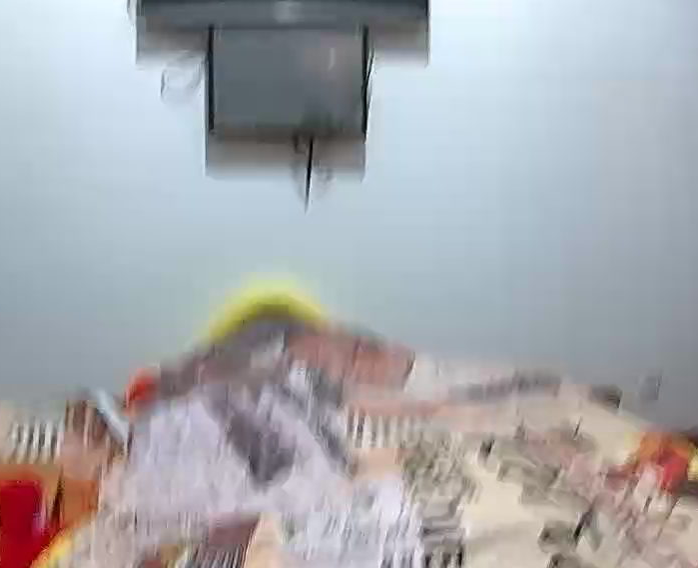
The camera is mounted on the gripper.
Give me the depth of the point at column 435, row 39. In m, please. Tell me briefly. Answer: Maybe 1.60 m.
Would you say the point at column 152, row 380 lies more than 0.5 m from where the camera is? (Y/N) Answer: Y
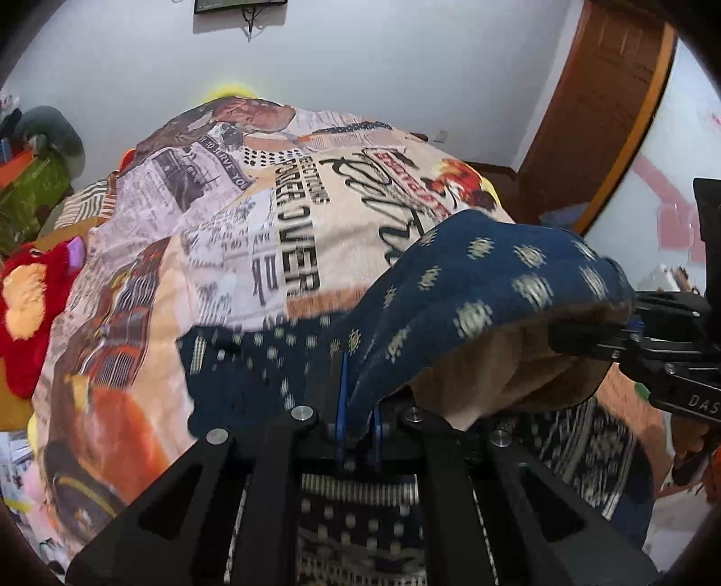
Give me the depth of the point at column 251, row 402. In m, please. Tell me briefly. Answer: Maybe 0.23 m.
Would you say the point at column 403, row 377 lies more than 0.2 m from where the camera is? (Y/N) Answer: N
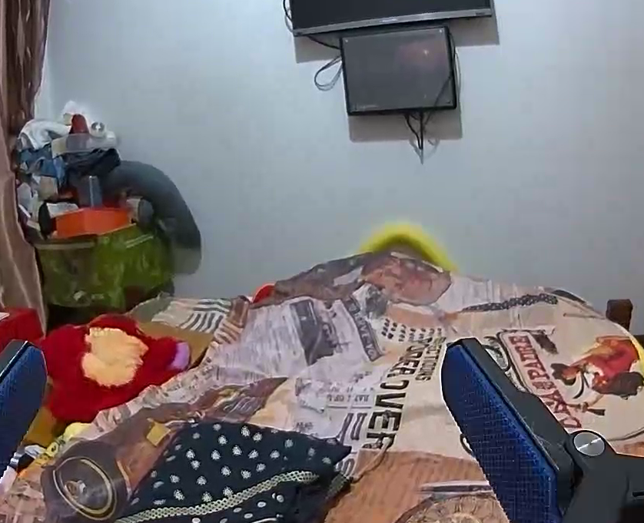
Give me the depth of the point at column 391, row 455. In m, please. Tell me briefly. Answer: Maybe 0.57 m.
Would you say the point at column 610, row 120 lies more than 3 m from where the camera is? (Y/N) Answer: N
